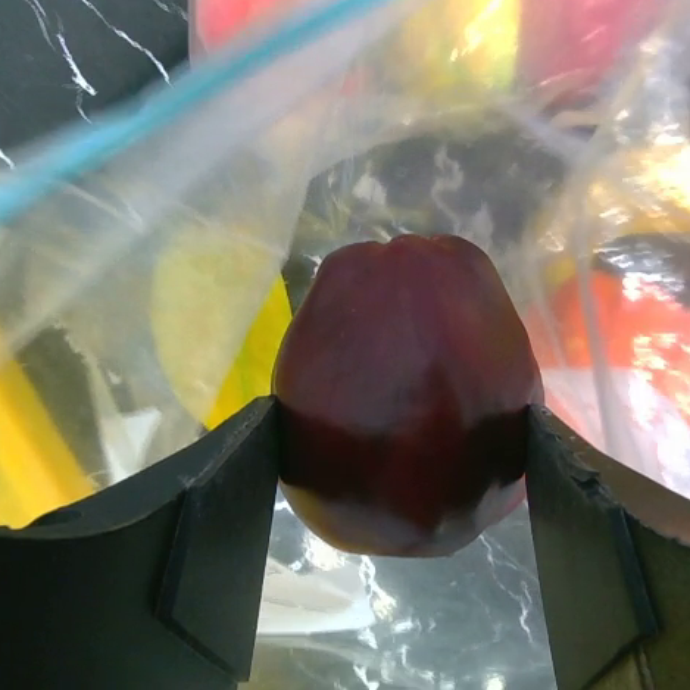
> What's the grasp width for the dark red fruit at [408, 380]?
Something like 6.4 cm.
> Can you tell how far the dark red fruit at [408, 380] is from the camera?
The depth is 12.0 cm.
